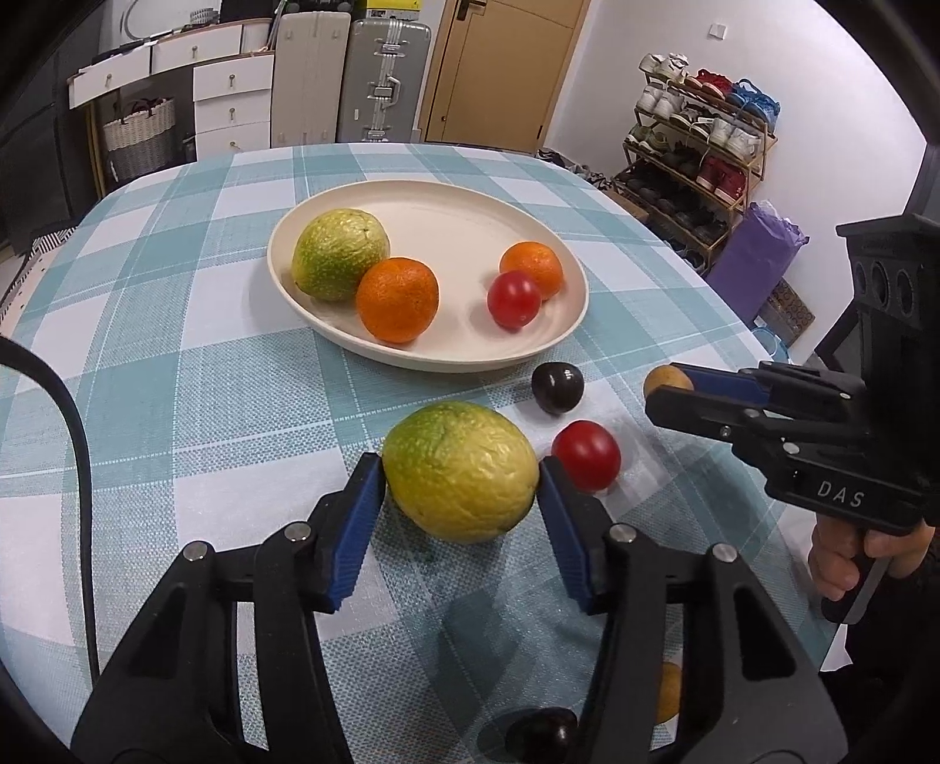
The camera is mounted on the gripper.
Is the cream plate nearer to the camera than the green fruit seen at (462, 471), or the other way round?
the green fruit
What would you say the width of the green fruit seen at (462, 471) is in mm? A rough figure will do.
45 millimetres
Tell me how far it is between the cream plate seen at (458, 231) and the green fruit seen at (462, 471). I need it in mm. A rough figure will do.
210 millimetres
